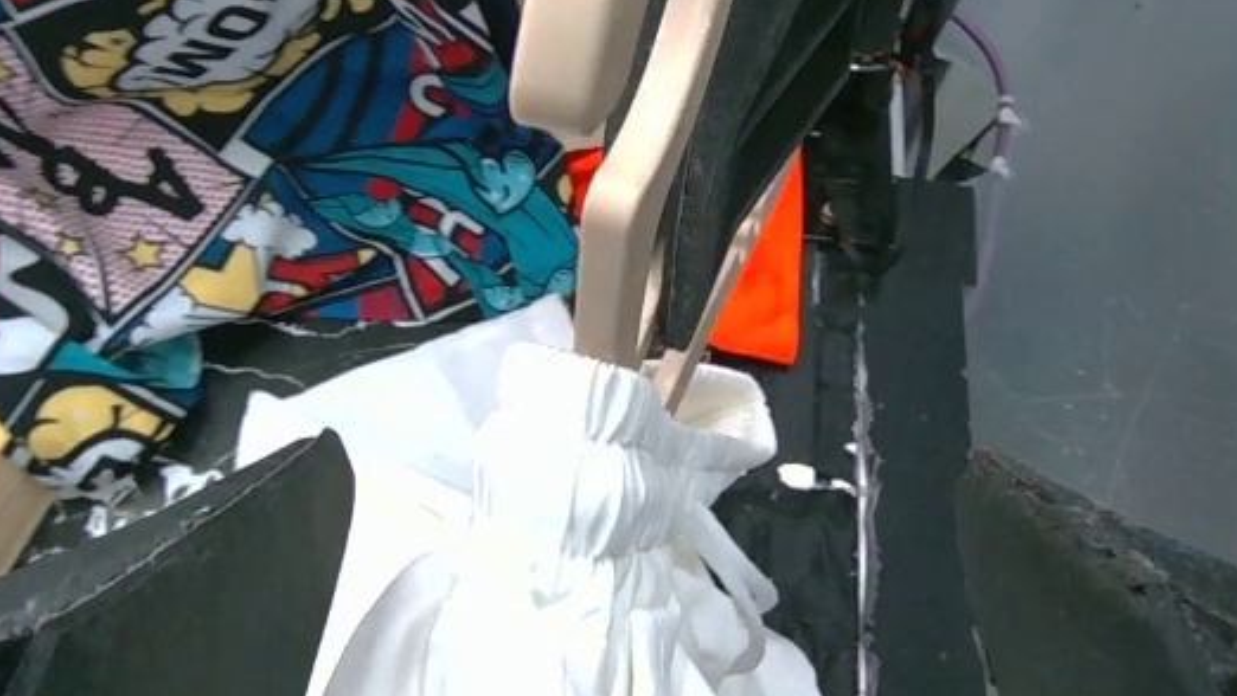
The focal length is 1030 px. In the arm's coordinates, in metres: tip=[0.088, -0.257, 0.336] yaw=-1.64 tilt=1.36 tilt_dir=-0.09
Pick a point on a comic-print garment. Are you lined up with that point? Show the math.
Comic-print garment: at (84, 36)
Going straight down, the gripper lands at: (645, 461)
Error right in the image ~ -0.213 m
Error up in the image ~ 0.237 m
Image right, in the arm's axes = (cos(yaw), sin(yaw)) = (cos(-1.64), sin(-1.64)) = (-0.069, -0.998)
Image up, in the arm's axes = (-sin(yaw), cos(yaw)) = (0.998, -0.069)
Move = error right * image right + error up * image up = -0.213 * (-0.069, -0.998) + 0.237 * (0.998, -0.069) = (0.251, 0.196) m
Goal = tip + move = (0.088, -0.257) + (0.251, 0.196) = (0.339, -0.061) m
Length of the move = sqrt(0.251**2 + 0.196**2) = 0.318 m
Lined up (within 0.02 m)? 0.318 >= 0.02, so no
